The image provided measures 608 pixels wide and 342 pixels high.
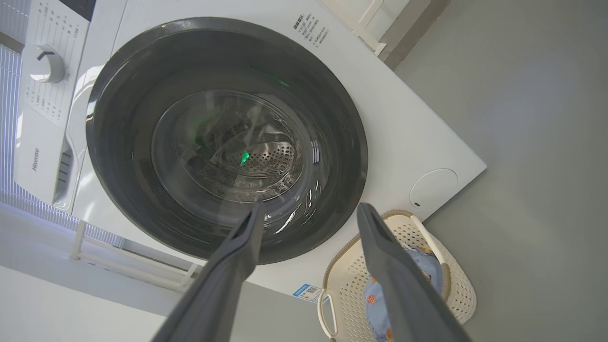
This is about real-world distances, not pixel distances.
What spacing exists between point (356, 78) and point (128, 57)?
0.321 meters

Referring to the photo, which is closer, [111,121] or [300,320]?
[111,121]

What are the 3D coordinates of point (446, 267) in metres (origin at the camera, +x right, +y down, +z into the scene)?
(0.209, 0.142, 0.338)

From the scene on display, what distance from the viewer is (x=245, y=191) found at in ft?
1.649

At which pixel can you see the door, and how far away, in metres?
(118, 118), 0.354 metres

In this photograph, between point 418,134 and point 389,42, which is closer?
point 418,134

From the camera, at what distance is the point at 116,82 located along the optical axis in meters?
0.325

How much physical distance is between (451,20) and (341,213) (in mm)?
916

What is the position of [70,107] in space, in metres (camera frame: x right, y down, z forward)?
(-0.361, -0.097, 0.353)

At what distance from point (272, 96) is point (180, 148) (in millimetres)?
201

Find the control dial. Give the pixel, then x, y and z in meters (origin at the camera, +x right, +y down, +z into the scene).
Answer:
(43, 64), at (-0.369, -0.150, 0.316)

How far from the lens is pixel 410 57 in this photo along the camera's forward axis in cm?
98.1

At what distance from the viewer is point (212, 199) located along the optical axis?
1.626 ft

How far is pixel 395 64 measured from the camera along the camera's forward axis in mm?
1019

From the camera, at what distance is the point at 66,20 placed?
0.297 metres

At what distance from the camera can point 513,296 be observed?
35.7cm

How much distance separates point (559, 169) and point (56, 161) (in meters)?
0.868

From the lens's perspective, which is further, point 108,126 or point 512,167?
point 512,167

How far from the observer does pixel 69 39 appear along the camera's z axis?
1.013 ft
